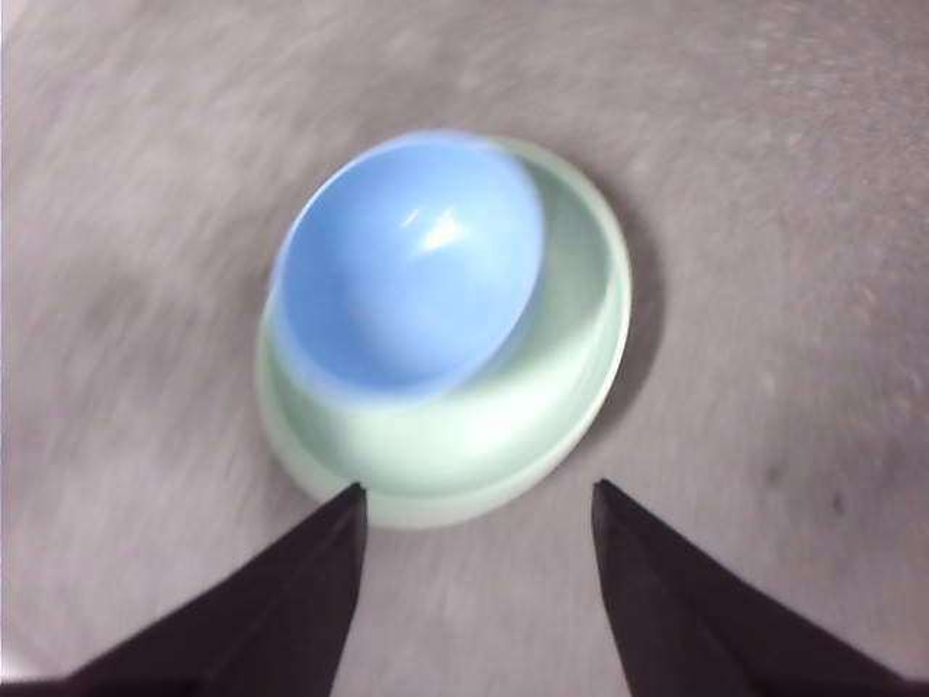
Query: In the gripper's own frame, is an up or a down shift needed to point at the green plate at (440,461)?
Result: down
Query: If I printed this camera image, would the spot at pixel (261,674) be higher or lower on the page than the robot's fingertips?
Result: lower
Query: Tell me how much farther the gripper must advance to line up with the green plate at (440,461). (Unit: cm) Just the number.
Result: 17.0
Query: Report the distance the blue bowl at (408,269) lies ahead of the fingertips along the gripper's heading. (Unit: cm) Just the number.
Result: 23.7
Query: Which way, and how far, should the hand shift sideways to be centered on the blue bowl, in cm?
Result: left by 3.7
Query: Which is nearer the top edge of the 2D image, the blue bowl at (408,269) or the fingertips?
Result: the blue bowl at (408,269)
